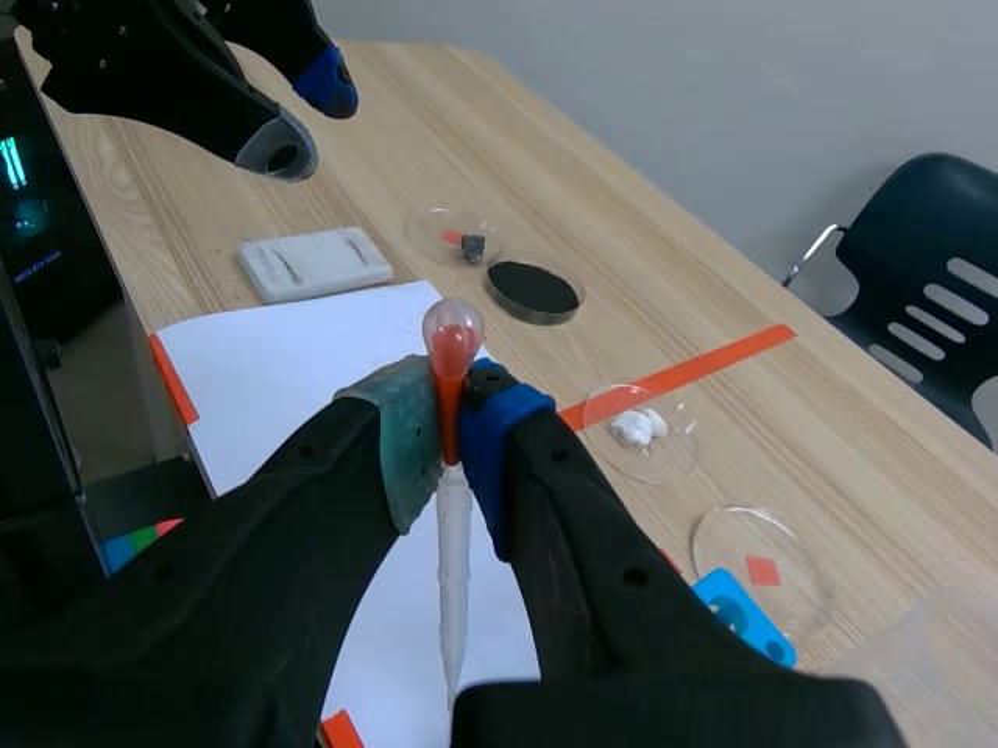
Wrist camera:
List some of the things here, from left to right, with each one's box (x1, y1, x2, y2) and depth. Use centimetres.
- white paper sheet: [157, 282, 538, 748], 38.5 cm
- blue plastic part: [293, 45, 359, 118], 30.4 cm
- clear petri dish: [405, 206, 501, 268], 56.2 cm
- small dark grey cube: [460, 234, 485, 265], 53.1 cm
- clear petri dish: [483, 251, 585, 326], 53.8 cm
- clear petri dish: [582, 385, 699, 485], 43.9 cm
- white cotton ball: [610, 410, 652, 447], 43.5 cm
- clear petri dish: [691, 505, 833, 642], 39.1 cm
- blue plastic part: [692, 569, 797, 669], 28.4 cm
- black plastic chair: [783, 154, 998, 447], 106.0 cm

